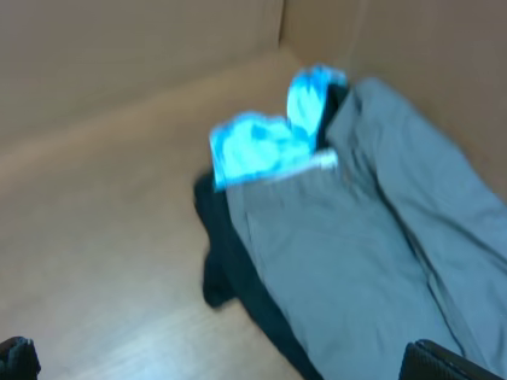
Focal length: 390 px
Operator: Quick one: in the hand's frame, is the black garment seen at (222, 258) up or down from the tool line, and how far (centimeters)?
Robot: 20 cm down.
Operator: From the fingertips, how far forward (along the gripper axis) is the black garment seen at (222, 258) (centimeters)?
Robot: Approx. 38 cm.
